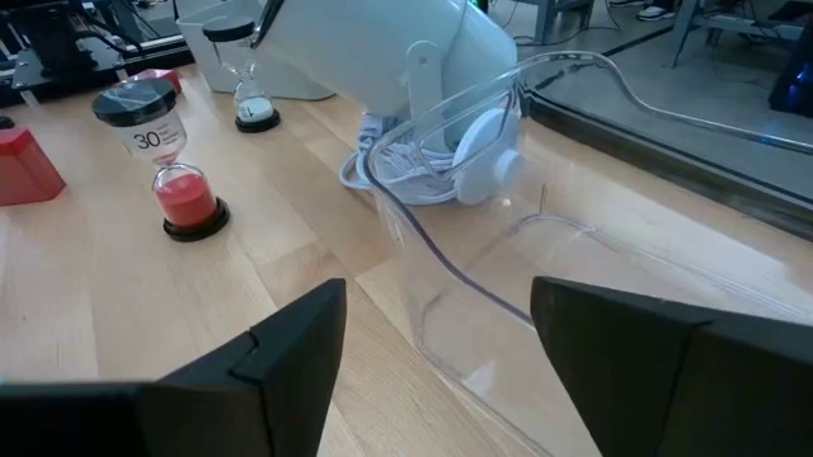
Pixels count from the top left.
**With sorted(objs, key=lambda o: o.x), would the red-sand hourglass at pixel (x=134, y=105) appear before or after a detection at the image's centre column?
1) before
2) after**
1

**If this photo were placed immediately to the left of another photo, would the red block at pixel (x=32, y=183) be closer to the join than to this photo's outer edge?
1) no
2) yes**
1

